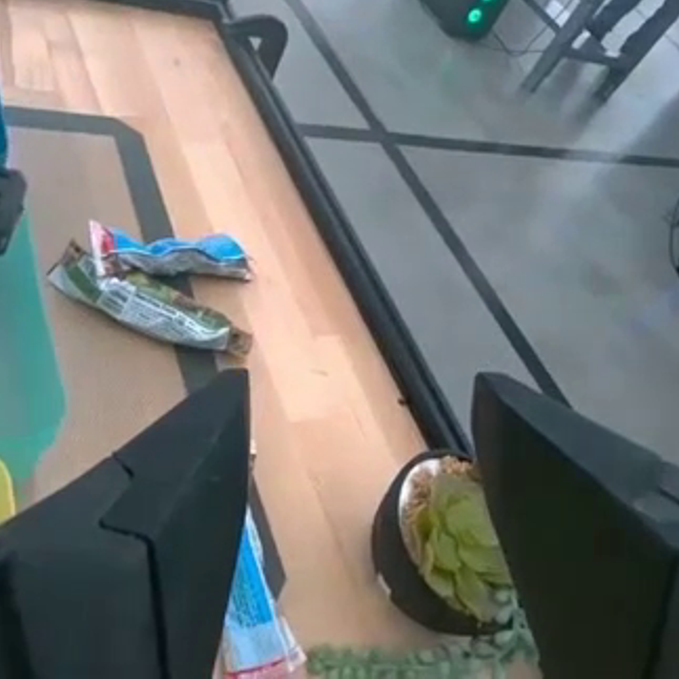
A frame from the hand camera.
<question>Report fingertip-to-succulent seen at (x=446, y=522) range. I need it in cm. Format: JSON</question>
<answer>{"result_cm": 27.2}</answer>
